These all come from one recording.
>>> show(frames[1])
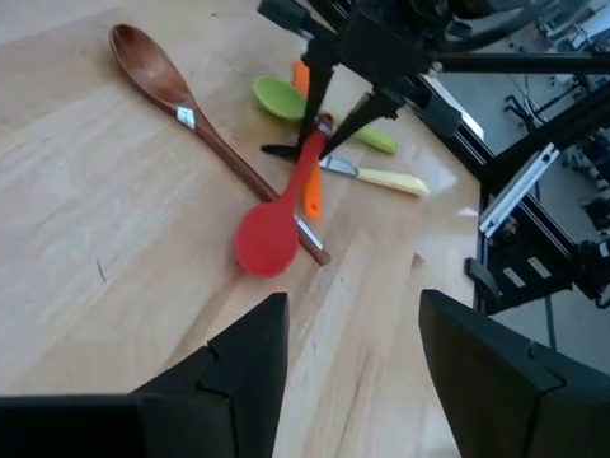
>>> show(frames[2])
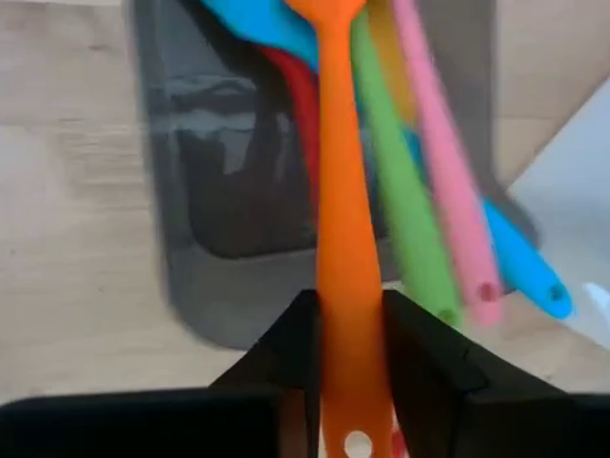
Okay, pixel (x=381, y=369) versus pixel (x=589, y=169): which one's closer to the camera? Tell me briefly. Going with pixel (x=381, y=369).
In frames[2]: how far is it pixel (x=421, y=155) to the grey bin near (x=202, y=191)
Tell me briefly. Roughly 0.103 metres in a straight line.
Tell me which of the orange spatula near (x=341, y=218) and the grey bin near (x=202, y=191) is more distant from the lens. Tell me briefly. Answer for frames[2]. Looks like the grey bin.
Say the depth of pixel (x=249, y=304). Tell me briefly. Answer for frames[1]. Its depth is about 0.254 metres.
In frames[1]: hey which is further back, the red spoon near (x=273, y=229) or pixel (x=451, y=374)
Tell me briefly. The red spoon near (x=273, y=229) is more distant.
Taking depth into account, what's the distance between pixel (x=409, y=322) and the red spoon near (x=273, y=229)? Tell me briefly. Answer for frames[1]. My estimate is 0.155 metres.
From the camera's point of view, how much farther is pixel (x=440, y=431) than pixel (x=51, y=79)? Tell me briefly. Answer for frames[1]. It's 0.054 metres farther away.
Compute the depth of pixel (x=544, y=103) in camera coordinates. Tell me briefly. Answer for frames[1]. Pixel (x=544, y=103) sits about 3.980 metres away.
